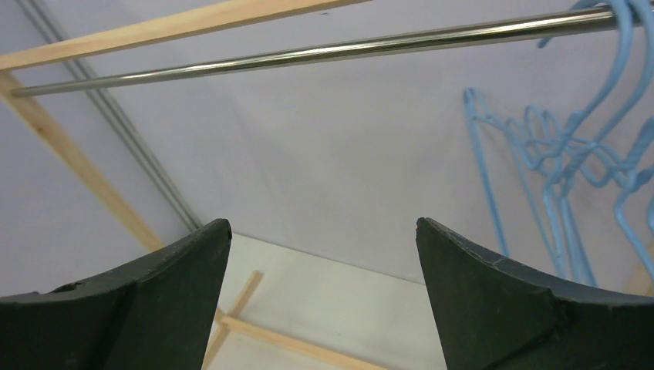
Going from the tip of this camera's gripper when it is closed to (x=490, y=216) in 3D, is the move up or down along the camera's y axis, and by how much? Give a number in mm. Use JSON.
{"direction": "down", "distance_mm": 28}

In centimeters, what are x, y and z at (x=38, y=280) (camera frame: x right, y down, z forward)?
(-62.8, 20.5, 72.2)

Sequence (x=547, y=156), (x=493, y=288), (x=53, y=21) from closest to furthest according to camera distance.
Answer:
(x=493, y=288), (x=547, y=156), (x=53, y=21)

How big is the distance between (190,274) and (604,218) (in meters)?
0.504

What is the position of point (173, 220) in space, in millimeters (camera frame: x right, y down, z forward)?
(-448, 100, 982)

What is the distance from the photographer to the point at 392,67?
16.61 inches

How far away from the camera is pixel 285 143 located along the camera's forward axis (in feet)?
1.983

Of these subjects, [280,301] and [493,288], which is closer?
[493,288]

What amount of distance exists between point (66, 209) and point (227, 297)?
1.355 feet

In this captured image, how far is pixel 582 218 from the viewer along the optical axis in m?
0.430

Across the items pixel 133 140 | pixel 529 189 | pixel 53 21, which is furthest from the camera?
pixel 133 140

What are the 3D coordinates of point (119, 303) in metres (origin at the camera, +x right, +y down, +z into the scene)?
(-0.044, 0.025, 0.070)

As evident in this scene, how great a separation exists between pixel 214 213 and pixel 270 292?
11.82 inches

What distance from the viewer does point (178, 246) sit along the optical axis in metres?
0.106

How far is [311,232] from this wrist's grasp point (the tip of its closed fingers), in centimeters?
61.6

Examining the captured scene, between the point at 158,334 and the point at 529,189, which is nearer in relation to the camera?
the point at 158,334

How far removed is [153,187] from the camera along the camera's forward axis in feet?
2.998

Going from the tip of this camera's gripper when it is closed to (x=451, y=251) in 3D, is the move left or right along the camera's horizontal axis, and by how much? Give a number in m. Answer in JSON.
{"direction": "right", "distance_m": 0.043}

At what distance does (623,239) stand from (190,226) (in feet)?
3.274

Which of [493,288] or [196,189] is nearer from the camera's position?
[493,288]

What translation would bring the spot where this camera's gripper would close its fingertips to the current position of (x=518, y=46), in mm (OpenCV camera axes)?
(203, -163, 196)

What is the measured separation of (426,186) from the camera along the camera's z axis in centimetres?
51.5

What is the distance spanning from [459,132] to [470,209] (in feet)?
0.446

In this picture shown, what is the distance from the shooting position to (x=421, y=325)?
0.621 m

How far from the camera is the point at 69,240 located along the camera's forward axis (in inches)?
29.99

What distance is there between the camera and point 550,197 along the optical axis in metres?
0.430

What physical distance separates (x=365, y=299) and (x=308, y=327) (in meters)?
0.130
